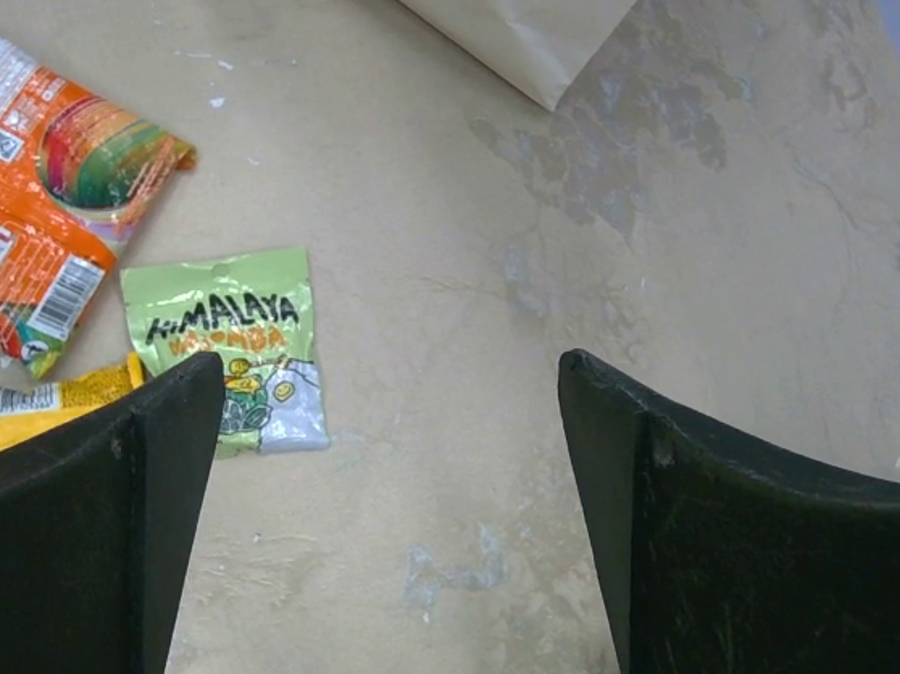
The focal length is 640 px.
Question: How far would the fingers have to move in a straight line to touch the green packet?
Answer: 181 millimeters

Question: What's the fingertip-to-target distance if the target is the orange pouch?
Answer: 213 millimeters

